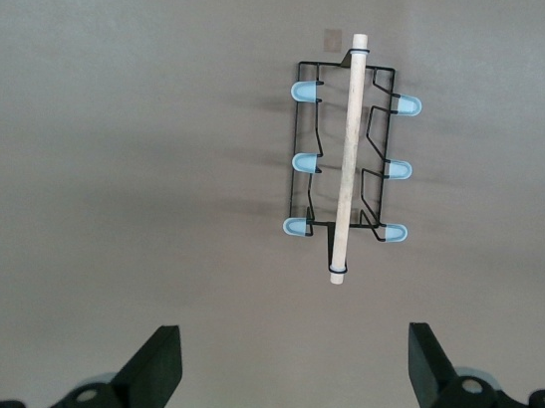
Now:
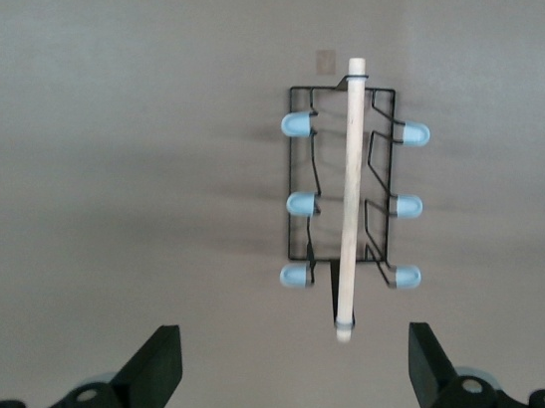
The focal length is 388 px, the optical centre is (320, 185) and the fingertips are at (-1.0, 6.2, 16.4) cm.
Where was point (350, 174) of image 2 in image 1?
[349, 136]
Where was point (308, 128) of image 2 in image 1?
[314, 96]
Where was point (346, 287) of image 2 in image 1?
[340, 236]
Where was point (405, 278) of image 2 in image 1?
[393, 233]
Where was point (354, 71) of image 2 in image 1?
[357, 45]
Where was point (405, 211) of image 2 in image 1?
[396, 173]
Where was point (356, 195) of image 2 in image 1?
[354, 154]
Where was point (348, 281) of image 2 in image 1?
[342, 231]
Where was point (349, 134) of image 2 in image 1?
[350, 101]
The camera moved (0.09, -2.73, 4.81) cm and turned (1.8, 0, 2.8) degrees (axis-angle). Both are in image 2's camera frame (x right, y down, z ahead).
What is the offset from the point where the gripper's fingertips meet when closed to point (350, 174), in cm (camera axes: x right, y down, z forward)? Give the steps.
Same point in image 1: (349, 136)
Lens distortion: small
Corrected for the turn = (349, 136) rotated by (-1.8, 0, -2.8) degrees = (347, 147)
Shift in y = 147 − 174 = -27 px
Pixels from centre = 147 − 185 = -38 px
Depth = (focal length × move down − pixels from centre × move ahead) ÷ shift = (388 × (-2.73) − (-38) × 4.81) ÷ (-27) = (-1059.24 − (-182.78)) ÷ (-27) = -876.46 ÷ (-27) = 32.5 cm
Right of the camera = (x − centre x) × depth ÷ focal length = (350 − 320) × 32.5 ÷ 388 = 2.5 cm
Down from the camera = (y − centre y) × depth ÷ focal length = (174 − 185) × 32.5 ÷ 388 = -0.9 cm
Offset = (right, down, depth) − fingertips = (2.5, -0.9, 32.5) − (-1.0, 6.2, 16.4) = (3.5, -7.1, 16.1) cm
Between the fingers? no
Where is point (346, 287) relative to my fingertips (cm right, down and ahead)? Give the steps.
Same point in image 1: (340, 236)
Lens distortion: small
Corrected for the turn = (340, 236) rotated by (-1.8, 0, -2.8) degrees = (343, 247)
Shift in y = 247 − 287 = -40 px
Pixels from centre = 247 − 185 = 62 px
Depth = (focal length × move down − pixels from centre × move ahead) ÷ shift = (388 × (-2.73) − 62 × 4.81) ÷ (-40) = (-1059.24 − 298.22) ÷ (-40) = -1357.46 ÷ (-40) = 33.9 cm
Right of the camera = (x − centre x) × depth ÷ focal length = (346 − 320) × 33.9 ÷ 388 = 2.3 cm
Down from the camera = (y − centre y) × depth ÷ focal length = (287 − 185) × 33.9 ÷ 388 = 8.9 cm
Offset = (right, down, depth) − fingertips = (2.3, 8.9, 33.9) − (-1.0, 6.2, 16.4) = (3.3, 2.7, 17.5) cm
Between the fingers? no
